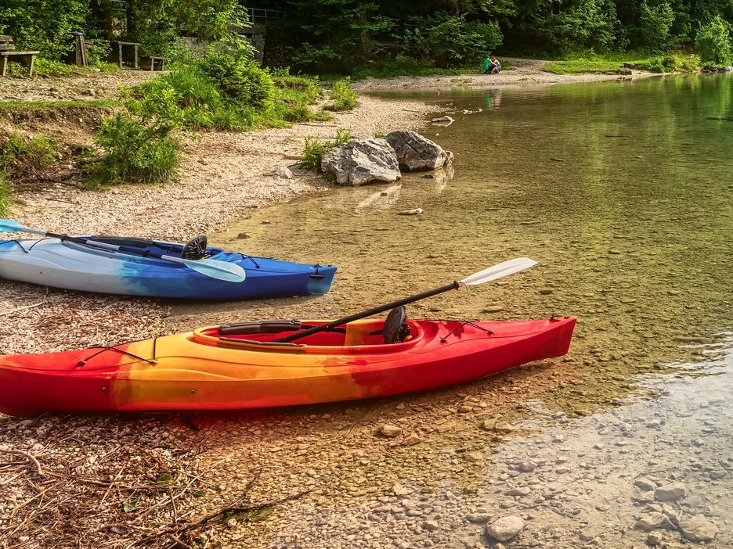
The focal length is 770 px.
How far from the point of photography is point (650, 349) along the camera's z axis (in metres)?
5.38

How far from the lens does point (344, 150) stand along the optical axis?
39.7 ft

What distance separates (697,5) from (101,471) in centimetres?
4936

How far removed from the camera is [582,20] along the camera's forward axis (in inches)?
1500

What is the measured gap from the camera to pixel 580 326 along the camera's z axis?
582 cm

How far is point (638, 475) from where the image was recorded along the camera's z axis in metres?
3.86

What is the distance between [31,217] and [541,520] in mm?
7467

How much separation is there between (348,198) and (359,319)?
18.4ft

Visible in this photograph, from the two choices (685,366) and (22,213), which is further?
(22,213)

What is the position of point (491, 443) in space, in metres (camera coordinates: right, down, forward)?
(0.69, 0.93, 4.28)

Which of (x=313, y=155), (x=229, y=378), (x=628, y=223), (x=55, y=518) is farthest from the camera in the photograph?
(x=313, y=155)

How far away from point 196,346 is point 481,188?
7.14m

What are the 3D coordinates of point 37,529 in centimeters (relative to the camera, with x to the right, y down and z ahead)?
(-149, 115, 358)

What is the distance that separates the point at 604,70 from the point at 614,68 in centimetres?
95

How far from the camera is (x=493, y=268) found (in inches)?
208

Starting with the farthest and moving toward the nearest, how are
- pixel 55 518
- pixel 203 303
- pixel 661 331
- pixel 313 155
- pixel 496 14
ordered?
pixel 496 14 → pixel 313 155 → pixel 203 303 → pixel 661 331 → pixel 55 518

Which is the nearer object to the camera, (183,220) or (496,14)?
(183,220)

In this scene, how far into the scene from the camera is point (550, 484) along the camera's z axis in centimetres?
384

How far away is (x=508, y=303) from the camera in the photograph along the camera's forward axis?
6423 millimetres

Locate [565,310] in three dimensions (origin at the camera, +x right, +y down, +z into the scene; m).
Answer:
(1.61, 0.29, 6.19)

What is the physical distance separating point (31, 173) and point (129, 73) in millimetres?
9468

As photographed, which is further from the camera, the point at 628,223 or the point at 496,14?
the point at 496,14

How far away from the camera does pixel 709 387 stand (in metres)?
4.77
